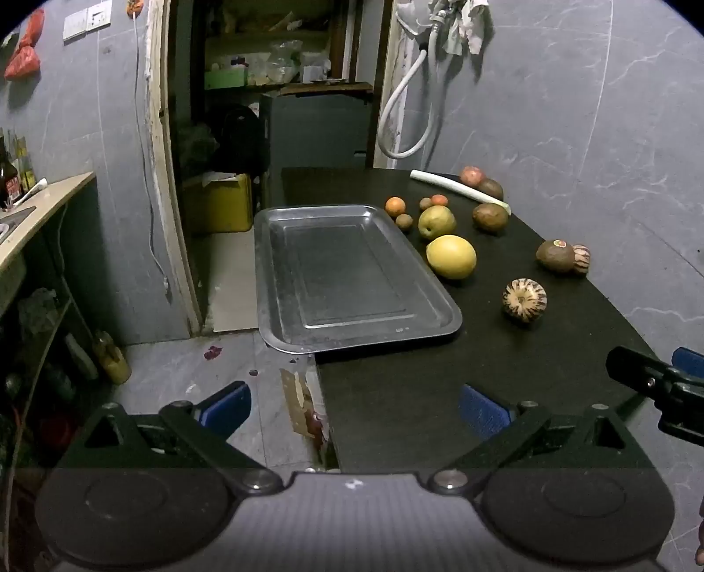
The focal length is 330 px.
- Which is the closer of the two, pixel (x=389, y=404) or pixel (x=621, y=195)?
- Pixel (x=389, y=404)
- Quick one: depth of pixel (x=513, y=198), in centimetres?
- 65.9cm
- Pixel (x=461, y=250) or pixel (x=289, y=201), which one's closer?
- Pixel (x=461, y=250)
